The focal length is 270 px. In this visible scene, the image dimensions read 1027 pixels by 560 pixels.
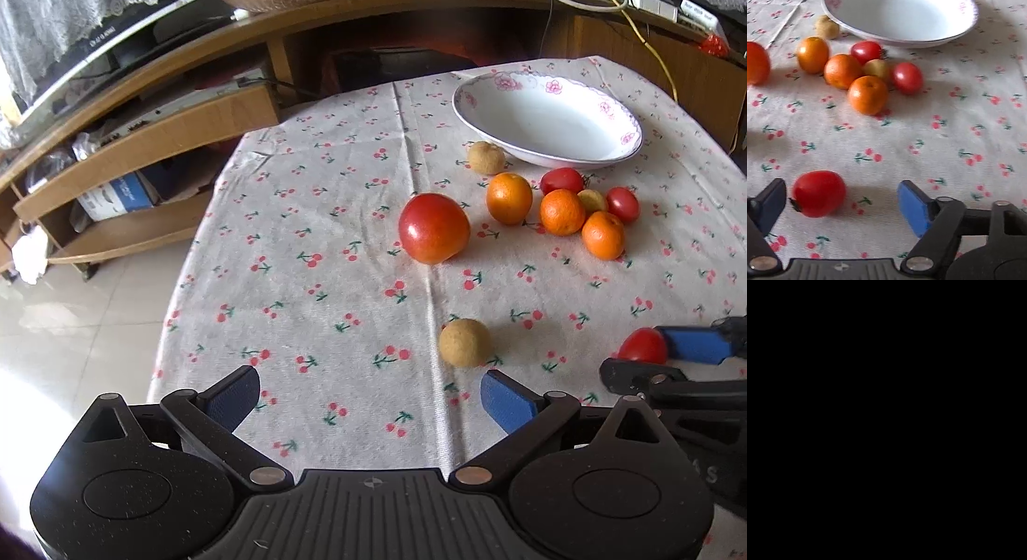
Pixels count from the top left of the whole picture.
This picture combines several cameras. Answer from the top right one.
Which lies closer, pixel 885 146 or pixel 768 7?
pixel 885 146

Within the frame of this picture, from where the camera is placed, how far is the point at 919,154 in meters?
0.204

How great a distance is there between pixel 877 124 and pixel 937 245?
0.156 m

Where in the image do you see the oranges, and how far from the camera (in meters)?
(868, 94), 0.207 meters

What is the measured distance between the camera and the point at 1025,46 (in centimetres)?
30.1

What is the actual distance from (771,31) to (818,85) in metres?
0.120

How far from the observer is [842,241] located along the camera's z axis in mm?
164

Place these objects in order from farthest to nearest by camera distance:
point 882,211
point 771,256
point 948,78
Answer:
point 948,78
point 882,211
point 771,256

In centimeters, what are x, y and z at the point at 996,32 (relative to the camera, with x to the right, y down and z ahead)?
(15.1, -13.8, 31.3)

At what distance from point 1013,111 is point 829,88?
17.7cm

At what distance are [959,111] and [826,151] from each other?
4.78 inches

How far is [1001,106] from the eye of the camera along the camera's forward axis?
239 mm

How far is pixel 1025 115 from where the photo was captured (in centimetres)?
23.5

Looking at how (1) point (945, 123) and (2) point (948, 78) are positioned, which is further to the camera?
(2) point (948, 78)

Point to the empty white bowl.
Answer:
[961, 30]

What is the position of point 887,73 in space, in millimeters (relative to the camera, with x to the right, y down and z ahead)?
(1, -57, 227)

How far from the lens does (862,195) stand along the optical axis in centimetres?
18.3

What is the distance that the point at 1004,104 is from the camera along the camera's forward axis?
24.1 cm

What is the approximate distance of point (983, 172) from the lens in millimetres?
199

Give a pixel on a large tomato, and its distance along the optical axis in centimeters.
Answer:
(748, 62), 20.4 centimeters
